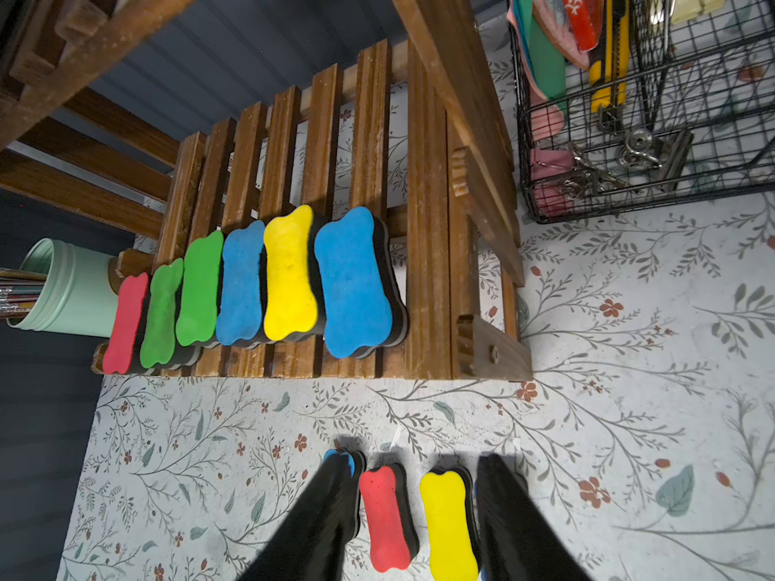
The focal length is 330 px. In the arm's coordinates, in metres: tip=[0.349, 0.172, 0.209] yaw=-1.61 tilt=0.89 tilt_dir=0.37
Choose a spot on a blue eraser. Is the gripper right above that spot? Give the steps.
Blue eraser: pixel (241, 301)
Going straight down, the gripper lands at: (525, 429)
Error right in the image ≈ -0.134 m
Error up in the image ≈ 0.072 m
Image right, in the arm's axes = (cos(yaw), sin(yaw)) = (cos(-1.61), sin(-1.61)) = (-0.039, -0.999)
Image up, in the arm's axes = (-sin(yaw), cos(yaw)) = (0.999, -0.039)
Move = error right × image right + error up × image up = -0.134 × (-0.039, -0.999) + 0.072 × (0.999, -0.039) = (0.077, 0.131) m
New position = tip + move = (0.349, 0.172) + (0.077, 0.131) = (0.426, 0.303) m
Length of the move = √(0.077² + 0.131²) = 0.152 m
Lined up (within 0.02 m)? 0.152 ≥ 0.02, so no
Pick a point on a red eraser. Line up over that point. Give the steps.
Red eraser: pixel (393, 537)
Going straight down, the gripper lands at: (525, 429)
Error right in the image ≈ -0.111 m
Error up in the image ≈ -0.080 m
Image right, in the arm's axes = (cos(yaw), sin(yaw)) = (cos(-1.61), sin(-1.61)) = (-0.039, -0.999)
Image up, in the arm's axes = (-sin(yaw), cos(yaw)) = (0.999, -0.039)
Move = error right × image right + error up × image up = -0.111 × (-0.039, -0.999) + (-0.080) × (0.999, -0.039) = (-0.076, 0.114) m
New position = tip + move = (0.349, 0.172) + (-0.076, 0.114) = (0.273, 0.286) m
Length of the move = √((-0.076)² + 0.114²) = 0.137 m
Lined up before the move (within 0.02 m)? 0.137 ≥ 0.02, so no
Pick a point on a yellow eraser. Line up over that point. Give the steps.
Yellow eraser: pixel (293, 311)
Going straight down, the gripper lands at: (525, 429)
Error right in the image ≈ -0.090 m
Error up in the image ≈ 0.062 m
Image right, in the arm's axes = (cos(yaw), sin(yaw)) = (cos(-1.61), sin(-1.61)) = (-0.039, -0.999)
Image up, in the arm's axes = (-sin(yaw), cos(yaw)) = (0.999, -0.039)
Move = error right × image right + error up × image up = -0.090 × (-0.039, -0.999) + 0.062 × (0.999, -0.039) = (0.065, 0.087) m
New position = tip + move = (0.349, 0.172) + (0.065, 0.087) = (0.414, 0.259) m
Length of the move = √(0.065² + 0.087²) = 0.109 m
Lined up before the move (within 0.02 m)? 0.109 ≥ 0.02, so no
